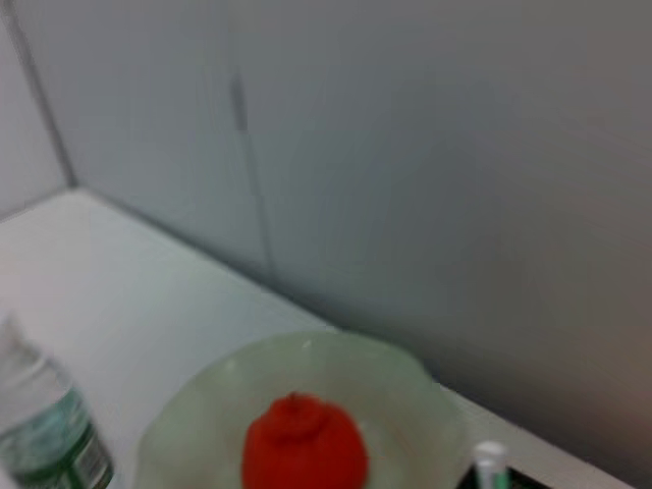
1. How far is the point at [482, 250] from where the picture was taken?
43.8 cm
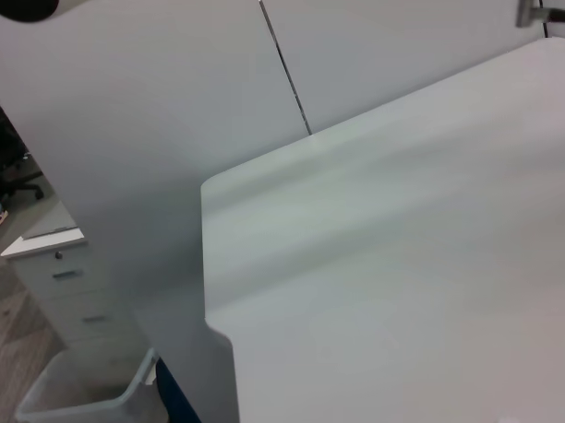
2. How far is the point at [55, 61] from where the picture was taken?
78.1 cm
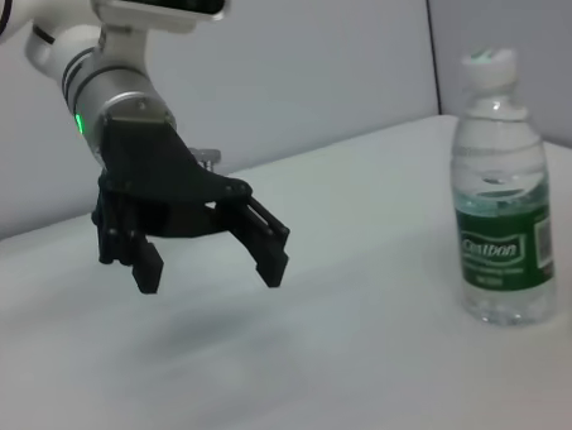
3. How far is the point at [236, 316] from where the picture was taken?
59.6 cm
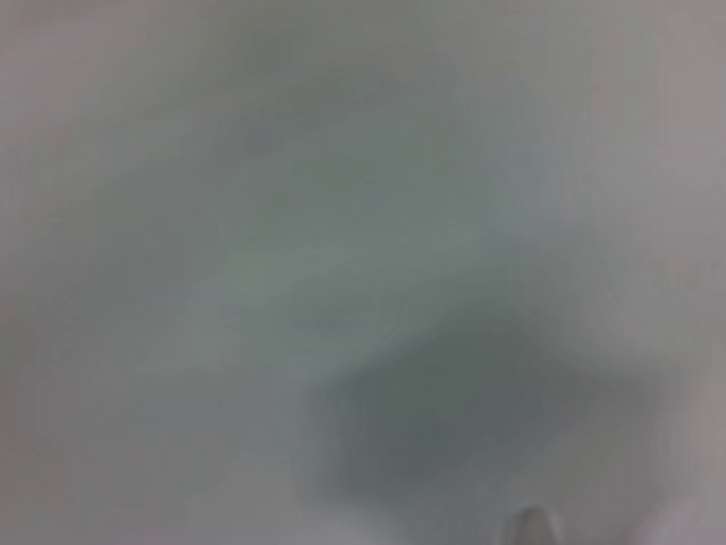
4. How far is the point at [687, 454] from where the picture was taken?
19.0 cm
